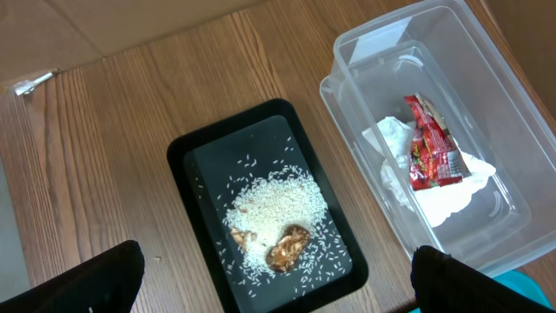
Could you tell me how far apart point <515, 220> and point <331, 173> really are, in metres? 0.28m
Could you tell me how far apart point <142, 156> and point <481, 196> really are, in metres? 0.50m
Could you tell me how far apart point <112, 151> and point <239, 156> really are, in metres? 0.19m
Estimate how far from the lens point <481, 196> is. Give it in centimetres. 41cm
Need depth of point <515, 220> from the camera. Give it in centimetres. 41cm
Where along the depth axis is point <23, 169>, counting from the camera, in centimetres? 41cm
